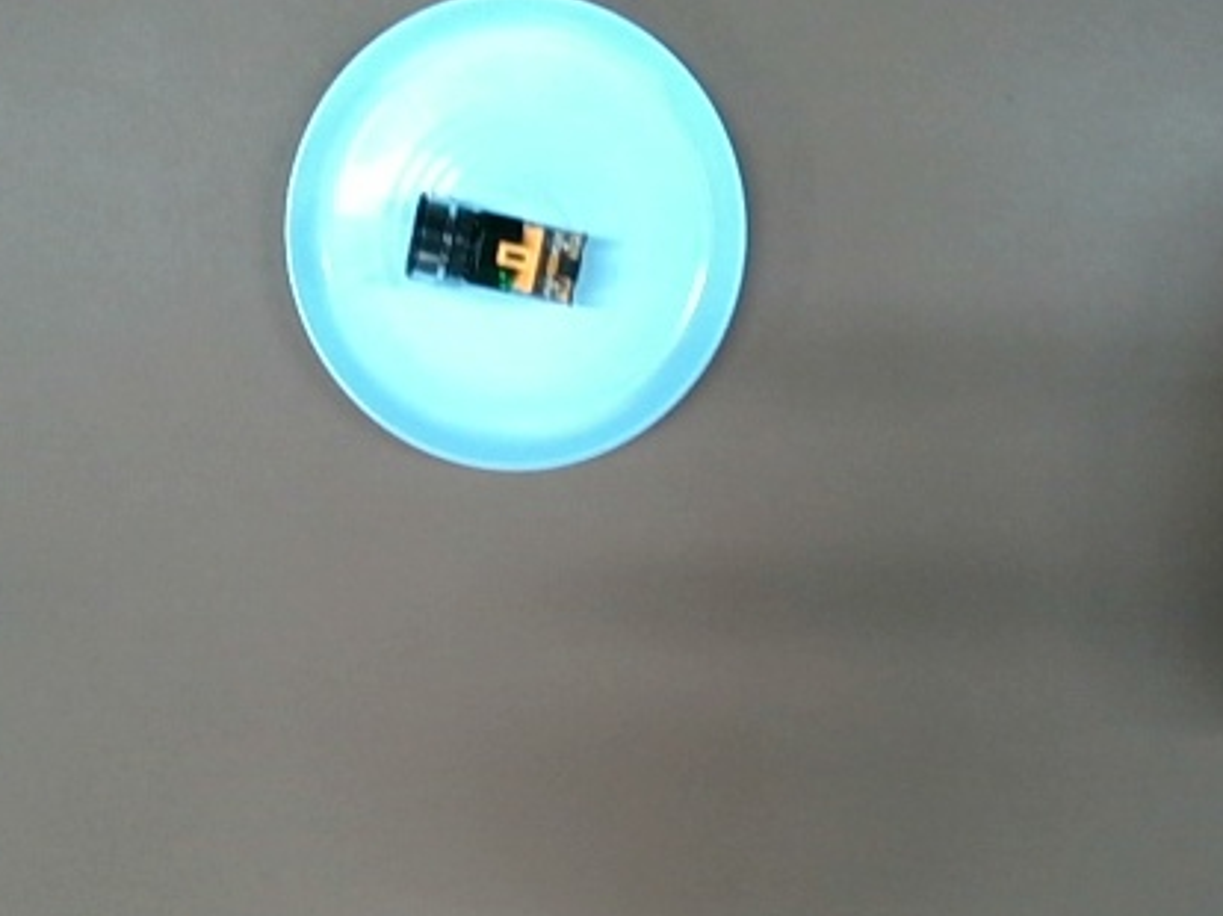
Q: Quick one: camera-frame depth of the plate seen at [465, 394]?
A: 49.0 centimetres
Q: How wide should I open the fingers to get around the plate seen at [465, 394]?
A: 18.7 centimetres
